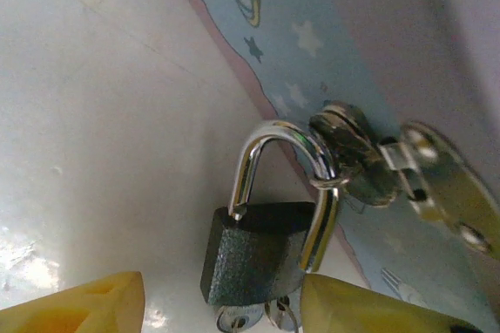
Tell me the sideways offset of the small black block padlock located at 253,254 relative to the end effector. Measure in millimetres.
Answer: 8 mm to the right.
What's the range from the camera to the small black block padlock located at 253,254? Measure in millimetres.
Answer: Approx. 90 mm.
